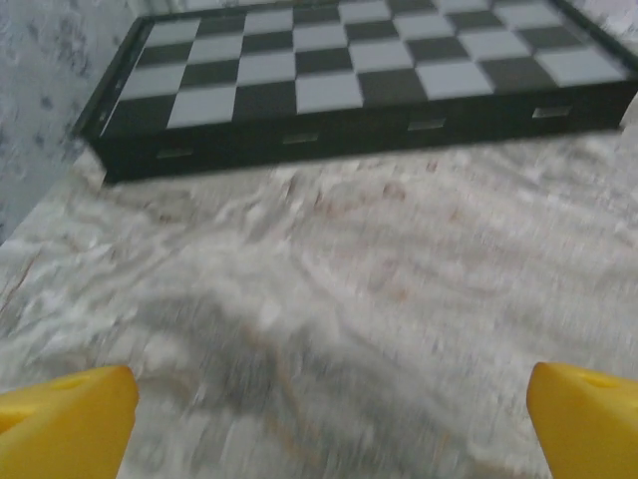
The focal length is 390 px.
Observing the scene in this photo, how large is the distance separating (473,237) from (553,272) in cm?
4.3

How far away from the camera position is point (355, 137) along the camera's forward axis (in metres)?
0.250

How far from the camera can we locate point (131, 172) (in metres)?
0.258

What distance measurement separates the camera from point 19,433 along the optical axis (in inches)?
2.45

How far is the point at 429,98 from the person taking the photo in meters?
0.234

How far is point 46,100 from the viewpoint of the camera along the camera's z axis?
318 millimetres

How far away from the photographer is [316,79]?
25.6cm

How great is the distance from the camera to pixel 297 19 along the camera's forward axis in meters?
0.320

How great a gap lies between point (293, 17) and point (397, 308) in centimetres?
26.1

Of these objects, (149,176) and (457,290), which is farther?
(149,176)

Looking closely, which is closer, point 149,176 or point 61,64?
point 149,176

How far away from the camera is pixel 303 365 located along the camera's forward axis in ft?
0.580

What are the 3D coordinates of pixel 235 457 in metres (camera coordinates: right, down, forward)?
(-0.035, 0.087, 0.155)

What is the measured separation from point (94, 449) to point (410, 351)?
0.430 ft

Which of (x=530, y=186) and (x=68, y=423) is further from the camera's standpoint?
(x=530, y=186)

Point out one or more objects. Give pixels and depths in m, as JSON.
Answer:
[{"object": "black-and-grey checkerboard mat", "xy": [359, 70], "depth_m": 0.260}]

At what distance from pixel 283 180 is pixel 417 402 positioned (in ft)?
0.516

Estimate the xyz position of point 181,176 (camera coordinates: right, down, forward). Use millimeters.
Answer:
(-96, -43, 264)
